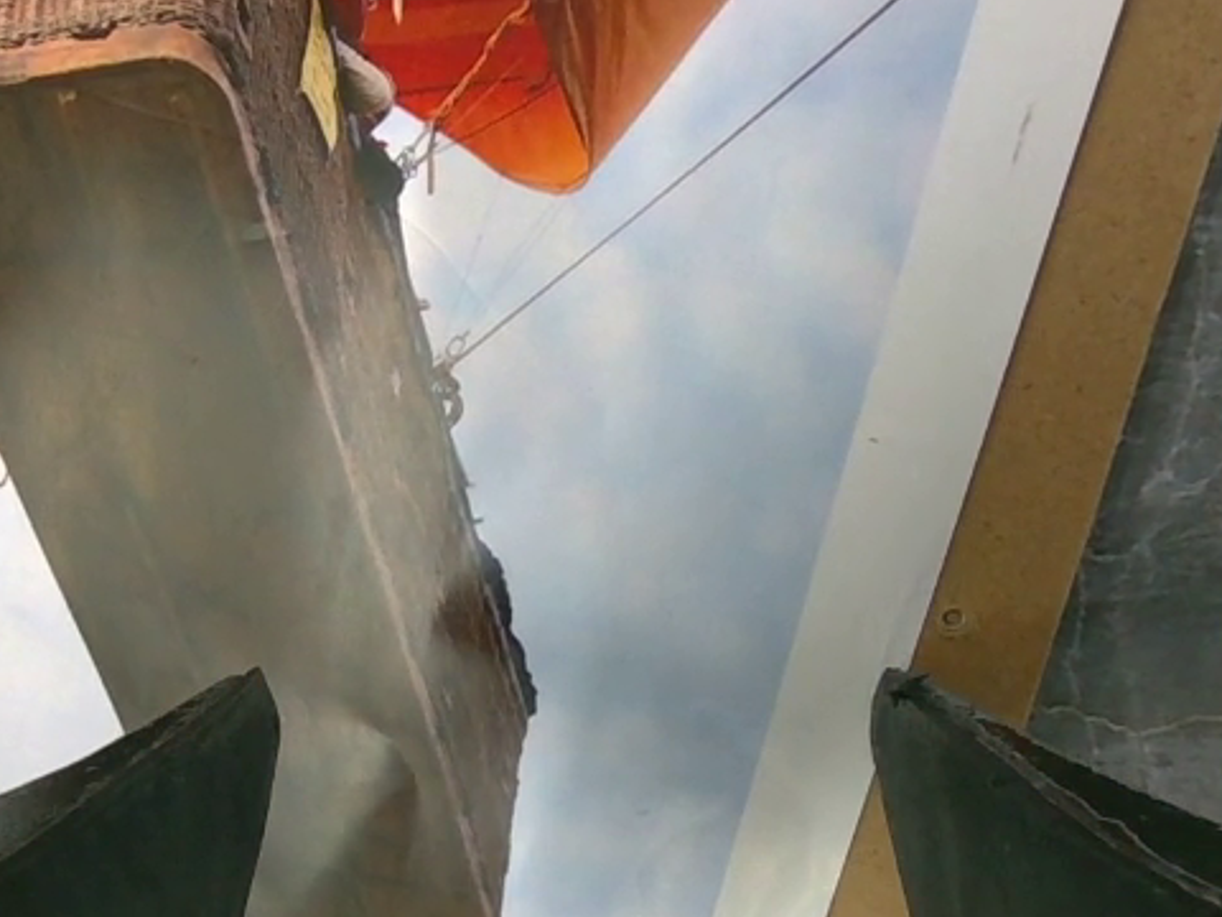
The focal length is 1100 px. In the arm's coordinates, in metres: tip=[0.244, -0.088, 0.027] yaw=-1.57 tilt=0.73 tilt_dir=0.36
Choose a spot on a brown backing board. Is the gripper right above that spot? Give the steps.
Brown backing board: pixel (1192, 8)
Where the gripper would land: (609, 659)
Offset right in the image ≈ 0.071 m
Offset up in the image ≈ 0.085 m
Image right, in the arm's axes = (cos(yaw), sin(yaw)) = (cos(-1.57), sin(-1.57)) = (0.001, -1.000)
Image up, in the arm's axes = (-sin(yaw), cos(yaw)) = (1.000, 0.001)
Move = offset right × image right + offset up × image up = 0.071 × (0.001, -1.000) + 0.085 × (1.000, 0.001) = (0.085, -0.071) m
Target = tip + move = (0.244, -0.088) + (0.085, -0.071) = (0.329, -0.159) m
Distance to move = √(0.085² + (-0.071)²) = 0.111 m
Lined up (within 0.02 m)? 0.111 ≥ 0.02, so no
